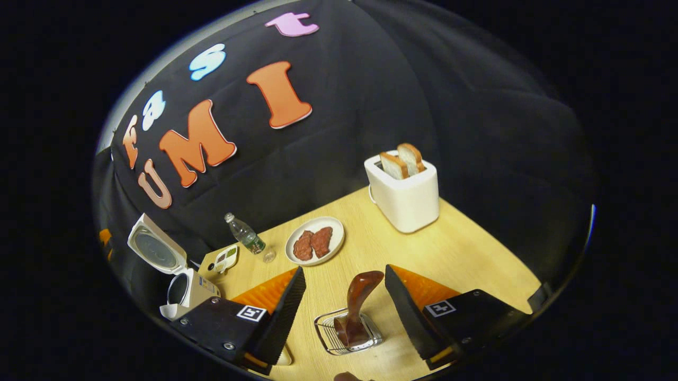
The spot at x=477, y=133 and the spot at x=407, y=73: which is further from the camera? Answer: the spot at x=407, y=73
How far off is the spot at x=218, y=256 from whoever took this picture? Round it. Don't use digits. Answer: sixty-two centimetres
Depth of the spot at x=294, y=146 from the viewer? Round it. Don't use digits. Answer: sixty centimetres
Is the spot at x=317, y=226 less than 100 centimetres away from where the picture was taken? Answer yes or no. Answer: yes
the depth at the spot at x=347, y=236? Round it. Don't use digits. Answer: forty-eight centimetres
distance from camera to the spot at x=306, y=245? Round it. Don't use digits. Answer: forty-eight centimetres
Find the real distance, not the image one, between the spot at x=294, y=146 and the spot at x=477, y=133. Round it. Don't use digits. Answer: sixty-nine centimetres
What distance is there between the spot at x=347, y=236 and the spot at x=306, y=245? Round it. Don't use digits. Answer: thirteen centimetres
